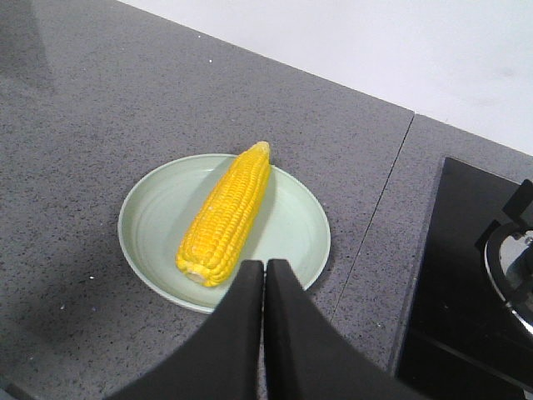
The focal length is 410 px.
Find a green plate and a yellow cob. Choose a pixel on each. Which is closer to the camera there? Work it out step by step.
Green plate: pixel (161, 204), depth: about 40.5 cm
Yellow cob: pixel (213, 241), depth: about 33.6 cm
Comparison: 33.6 < 40.5
Closer: yellow cob
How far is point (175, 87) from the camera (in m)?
0.59
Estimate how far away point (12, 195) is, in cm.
39.4
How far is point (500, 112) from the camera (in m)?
0.61
